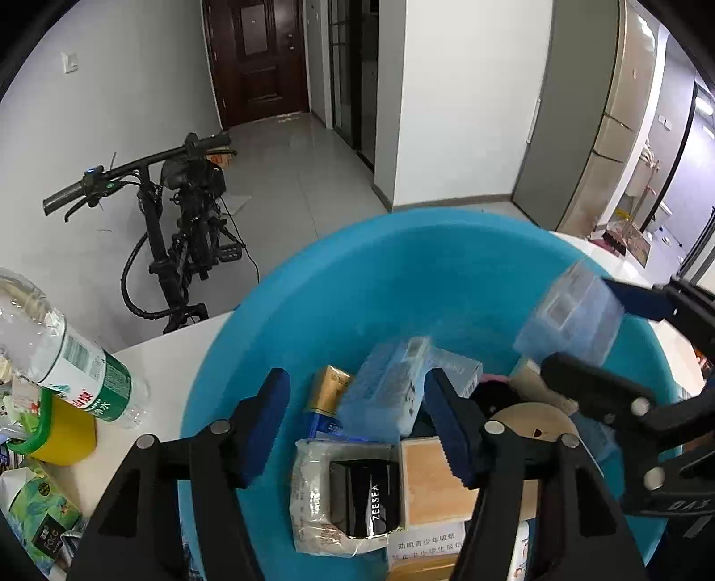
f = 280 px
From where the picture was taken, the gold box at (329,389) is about 0.170 metres away.
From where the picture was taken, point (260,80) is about 2.481 metres away.
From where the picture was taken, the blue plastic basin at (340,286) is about 0.181 metres away.
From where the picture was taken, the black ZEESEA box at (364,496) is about 0.108 metres away.
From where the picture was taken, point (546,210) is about 1.394 metres away.
